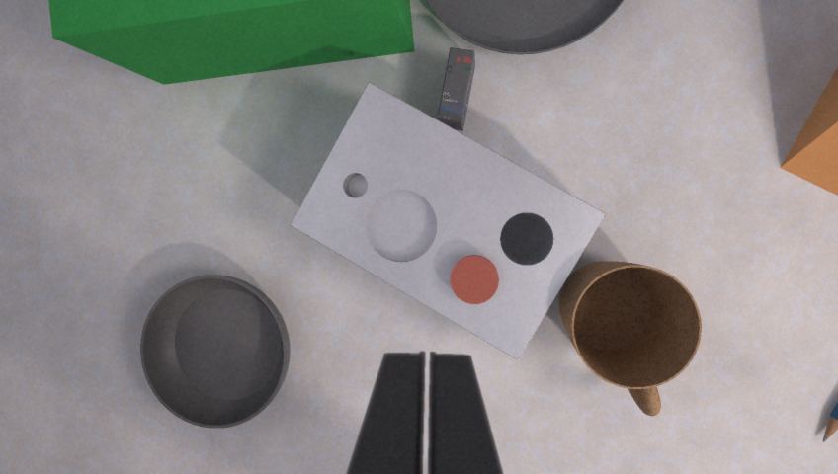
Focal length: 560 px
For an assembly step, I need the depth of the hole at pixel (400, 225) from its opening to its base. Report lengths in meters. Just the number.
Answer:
0.008
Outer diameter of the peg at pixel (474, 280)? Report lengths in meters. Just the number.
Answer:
0.031
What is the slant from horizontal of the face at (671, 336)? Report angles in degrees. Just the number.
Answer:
88
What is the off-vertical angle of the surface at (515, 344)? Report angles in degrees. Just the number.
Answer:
90
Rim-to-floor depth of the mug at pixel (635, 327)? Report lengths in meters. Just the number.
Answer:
0.085
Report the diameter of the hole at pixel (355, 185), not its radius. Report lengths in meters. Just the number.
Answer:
0.017
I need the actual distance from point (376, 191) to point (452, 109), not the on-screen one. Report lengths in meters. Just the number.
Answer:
0.084
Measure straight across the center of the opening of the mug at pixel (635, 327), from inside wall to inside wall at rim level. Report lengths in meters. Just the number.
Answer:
0.073
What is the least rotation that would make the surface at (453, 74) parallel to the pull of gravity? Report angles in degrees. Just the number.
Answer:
90
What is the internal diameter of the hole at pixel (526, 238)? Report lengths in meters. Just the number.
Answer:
0.034
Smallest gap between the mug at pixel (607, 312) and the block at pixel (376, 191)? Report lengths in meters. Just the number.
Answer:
0.009
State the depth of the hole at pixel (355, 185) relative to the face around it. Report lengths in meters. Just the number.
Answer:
0.015
